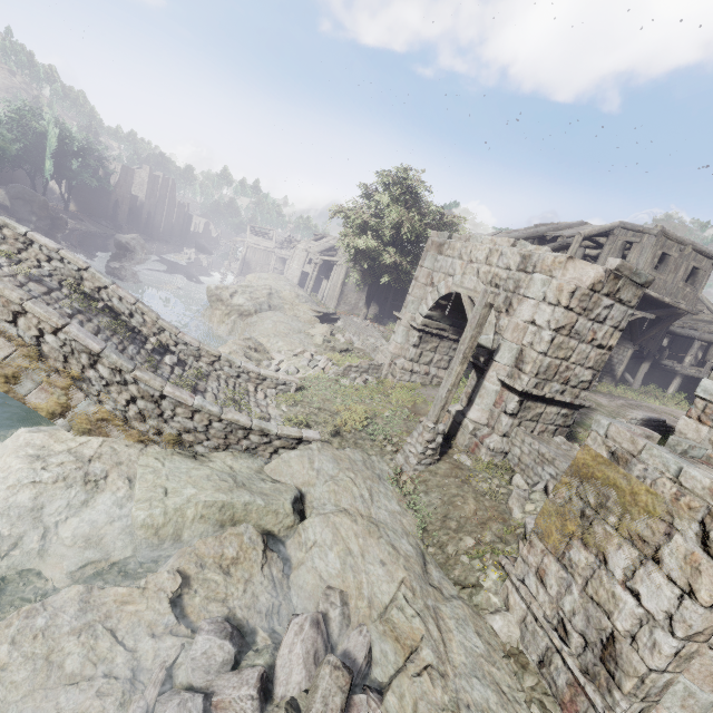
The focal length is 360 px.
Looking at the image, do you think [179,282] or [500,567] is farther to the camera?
[179,282]

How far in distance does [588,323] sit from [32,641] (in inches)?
475

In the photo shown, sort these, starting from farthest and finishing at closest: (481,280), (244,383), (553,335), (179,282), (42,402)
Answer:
(179,282), (244,383), (481,280), (553,335), (42,402)

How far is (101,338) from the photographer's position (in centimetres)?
886

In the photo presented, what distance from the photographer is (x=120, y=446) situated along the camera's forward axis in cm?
783

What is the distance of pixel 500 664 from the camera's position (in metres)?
5.36

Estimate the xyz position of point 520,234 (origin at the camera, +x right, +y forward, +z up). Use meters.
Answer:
(9.76, 21.17, 7.24)

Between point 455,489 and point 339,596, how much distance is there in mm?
3803

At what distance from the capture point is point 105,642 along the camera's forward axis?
4.68 metres

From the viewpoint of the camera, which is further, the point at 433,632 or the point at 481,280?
the point at 481,280

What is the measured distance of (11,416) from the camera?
9.45 metres

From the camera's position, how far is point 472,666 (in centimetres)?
516

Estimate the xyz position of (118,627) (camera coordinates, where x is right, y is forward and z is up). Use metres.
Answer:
(-3.24, 4.86, -3.70)

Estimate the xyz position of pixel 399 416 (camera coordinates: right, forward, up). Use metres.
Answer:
(1.43, 11.89, -1.99)

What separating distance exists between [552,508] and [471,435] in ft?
14.8

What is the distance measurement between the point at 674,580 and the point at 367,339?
18.4 m

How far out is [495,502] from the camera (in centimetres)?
812

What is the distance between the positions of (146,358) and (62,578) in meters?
5.41

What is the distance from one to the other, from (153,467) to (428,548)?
19.6 ft

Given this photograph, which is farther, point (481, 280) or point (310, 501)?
point (481, 280)

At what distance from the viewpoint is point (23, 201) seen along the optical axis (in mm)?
37625

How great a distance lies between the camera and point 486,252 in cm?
1170

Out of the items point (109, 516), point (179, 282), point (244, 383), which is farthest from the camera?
point (179, 282)
